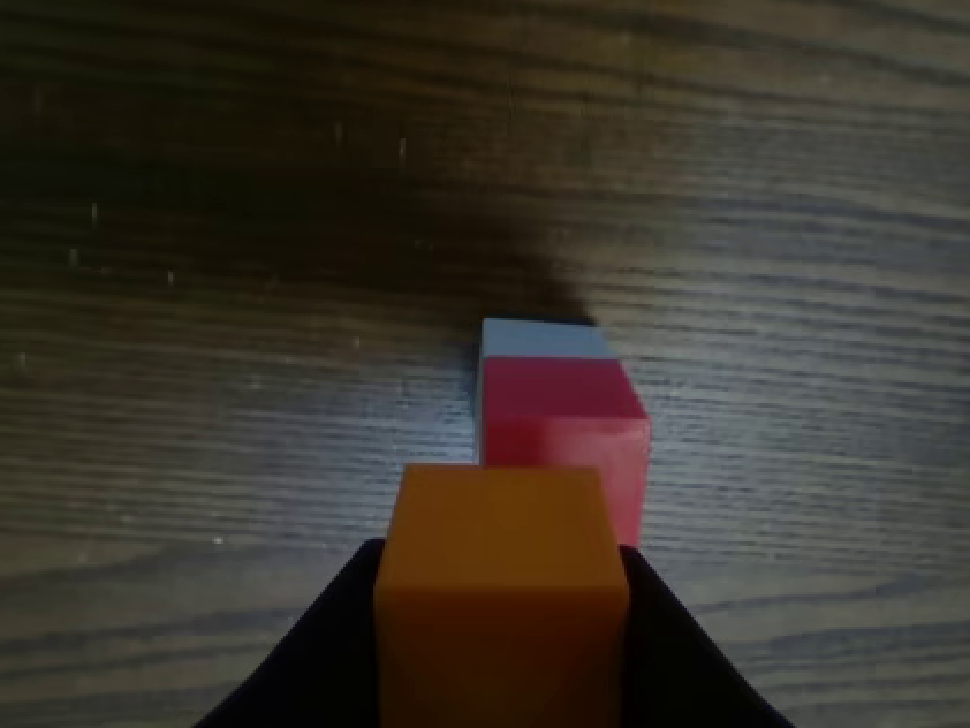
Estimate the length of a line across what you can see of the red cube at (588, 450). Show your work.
True size ≈ 2.6 cm
Edge pixels: (483, 446), (649, 453)
Apparent size = √((649 - 483)² + (453 - 446)²) = 166 px
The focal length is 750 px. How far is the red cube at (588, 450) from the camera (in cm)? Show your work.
Distance = focal length · true size / apparent size = 750 · 2.6 / 166 = 11.7 cm
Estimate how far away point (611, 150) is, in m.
0.154
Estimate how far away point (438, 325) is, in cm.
16.3
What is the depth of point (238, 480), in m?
0.173
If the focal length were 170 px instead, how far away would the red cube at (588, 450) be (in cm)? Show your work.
Distance = focal length · true size / apparent size = 170 · 2.6 / 166 = 2.7 cm
